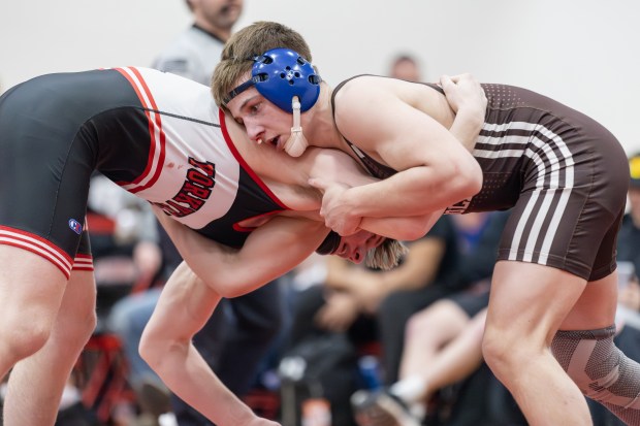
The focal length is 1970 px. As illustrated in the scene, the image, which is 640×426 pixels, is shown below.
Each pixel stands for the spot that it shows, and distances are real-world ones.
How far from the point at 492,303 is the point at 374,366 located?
6.35 m

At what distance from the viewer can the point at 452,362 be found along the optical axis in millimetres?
10656

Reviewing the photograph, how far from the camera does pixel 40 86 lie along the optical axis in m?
5.91

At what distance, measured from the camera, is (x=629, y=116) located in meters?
13.2

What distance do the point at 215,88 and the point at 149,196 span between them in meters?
0.46

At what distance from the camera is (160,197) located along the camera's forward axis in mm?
6387

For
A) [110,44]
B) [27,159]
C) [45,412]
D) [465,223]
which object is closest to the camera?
[27,159]

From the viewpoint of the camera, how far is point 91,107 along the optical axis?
19.4 feet

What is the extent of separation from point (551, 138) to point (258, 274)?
1110 millimetres

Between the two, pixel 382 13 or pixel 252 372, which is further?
pixel 382 13

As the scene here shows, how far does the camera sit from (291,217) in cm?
659

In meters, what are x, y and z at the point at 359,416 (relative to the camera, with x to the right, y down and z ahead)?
(0.21, 1.08, 10.47)

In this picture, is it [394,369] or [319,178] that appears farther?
[394,369]

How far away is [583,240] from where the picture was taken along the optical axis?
5969 millimetres

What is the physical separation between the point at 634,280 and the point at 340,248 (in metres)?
3.20

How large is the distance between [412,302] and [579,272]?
5688mm

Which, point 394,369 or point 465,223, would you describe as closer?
point 394,369

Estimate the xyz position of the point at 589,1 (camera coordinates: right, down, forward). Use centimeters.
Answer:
(188, -147, 1369)

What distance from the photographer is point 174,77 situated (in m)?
6.43

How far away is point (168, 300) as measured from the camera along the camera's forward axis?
7148 mm

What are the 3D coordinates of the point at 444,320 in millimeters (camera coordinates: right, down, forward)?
(704, 608, 11133)

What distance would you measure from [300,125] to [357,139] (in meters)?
0.22

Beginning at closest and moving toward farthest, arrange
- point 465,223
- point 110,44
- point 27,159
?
1. point 27,159
2. point 465,223
3. point 110,44
